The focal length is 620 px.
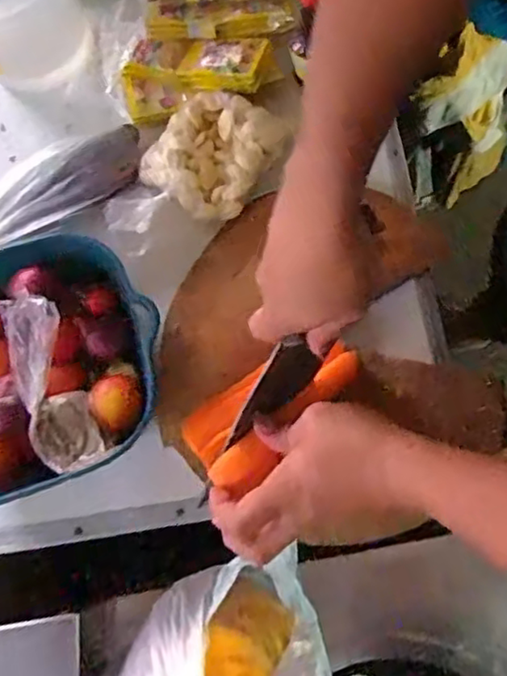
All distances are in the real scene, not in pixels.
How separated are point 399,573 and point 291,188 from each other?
372 mm

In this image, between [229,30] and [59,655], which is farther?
[229,30]

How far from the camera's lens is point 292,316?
1.502 feet

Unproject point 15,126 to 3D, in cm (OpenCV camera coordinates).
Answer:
(-26.5, -24.4, 69.4)

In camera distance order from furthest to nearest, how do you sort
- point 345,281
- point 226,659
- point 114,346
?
1. point 114,346
2. point 226,659
3. point 345,281

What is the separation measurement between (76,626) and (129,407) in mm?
172

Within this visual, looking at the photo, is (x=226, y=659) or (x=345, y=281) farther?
(x=226, y=659)

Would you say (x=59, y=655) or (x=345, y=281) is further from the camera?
(x=59, y=655)

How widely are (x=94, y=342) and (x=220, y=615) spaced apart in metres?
0.246

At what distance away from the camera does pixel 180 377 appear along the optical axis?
1.955ft

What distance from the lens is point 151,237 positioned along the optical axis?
62.4 centimetres

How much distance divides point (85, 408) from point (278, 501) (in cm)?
19.8

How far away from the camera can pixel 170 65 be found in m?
0.643

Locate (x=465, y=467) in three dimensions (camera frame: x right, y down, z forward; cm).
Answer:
(14.2, 7.9, 42.9)

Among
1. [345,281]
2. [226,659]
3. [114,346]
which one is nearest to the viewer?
[345,281]

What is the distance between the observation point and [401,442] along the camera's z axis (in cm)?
45.9

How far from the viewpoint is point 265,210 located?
627mm

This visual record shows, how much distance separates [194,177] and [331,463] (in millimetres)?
312

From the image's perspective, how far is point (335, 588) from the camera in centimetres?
61.0

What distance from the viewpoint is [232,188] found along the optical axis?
2.037ft

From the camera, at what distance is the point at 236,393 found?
583mm

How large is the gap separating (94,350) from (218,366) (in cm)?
11.4

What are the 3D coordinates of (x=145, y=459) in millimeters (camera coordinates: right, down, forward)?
(-95, 101, 626)
